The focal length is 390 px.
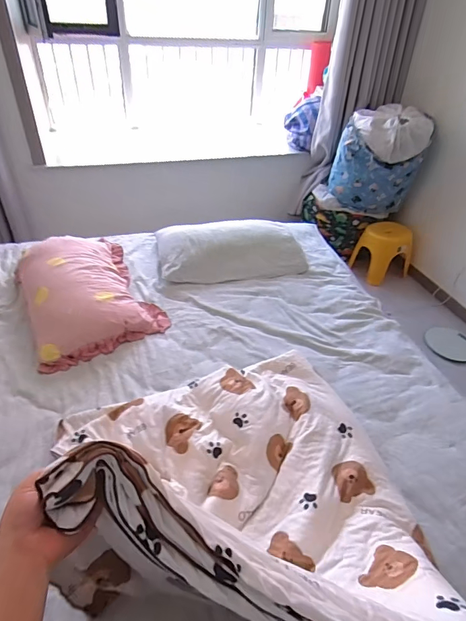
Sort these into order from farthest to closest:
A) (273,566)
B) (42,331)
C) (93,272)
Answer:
(93,272) > (42,331) > (273,566)

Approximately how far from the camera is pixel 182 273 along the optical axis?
1639 mm

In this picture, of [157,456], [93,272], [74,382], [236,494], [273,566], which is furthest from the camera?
[93,272]

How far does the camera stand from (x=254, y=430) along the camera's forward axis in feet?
3.347

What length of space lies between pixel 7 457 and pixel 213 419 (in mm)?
548

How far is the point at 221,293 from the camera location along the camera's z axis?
1.628 m

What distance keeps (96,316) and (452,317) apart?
2237 mm

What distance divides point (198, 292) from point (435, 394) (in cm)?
92.5

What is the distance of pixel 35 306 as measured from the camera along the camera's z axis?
1.406 meters

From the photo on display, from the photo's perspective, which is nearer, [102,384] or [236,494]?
[236,494]

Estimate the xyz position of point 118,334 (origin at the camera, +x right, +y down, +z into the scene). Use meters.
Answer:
(-0.396, 0.083, 1.354)

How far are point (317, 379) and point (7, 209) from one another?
7.174ft

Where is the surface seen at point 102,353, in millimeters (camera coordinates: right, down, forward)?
(-444, 147, 1321)

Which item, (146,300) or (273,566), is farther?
(146,300)

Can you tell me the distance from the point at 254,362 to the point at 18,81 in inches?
81.85

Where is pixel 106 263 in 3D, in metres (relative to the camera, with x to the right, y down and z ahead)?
(-0.535, -0.198, 1.652)

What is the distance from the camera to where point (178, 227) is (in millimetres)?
1895

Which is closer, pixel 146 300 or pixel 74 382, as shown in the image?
pixel 74 382

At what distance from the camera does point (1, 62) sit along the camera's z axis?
6.755ft

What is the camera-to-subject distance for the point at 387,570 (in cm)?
72.7

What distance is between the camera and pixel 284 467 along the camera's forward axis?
3.214ft

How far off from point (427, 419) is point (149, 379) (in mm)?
850

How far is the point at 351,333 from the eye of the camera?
147.0 cm
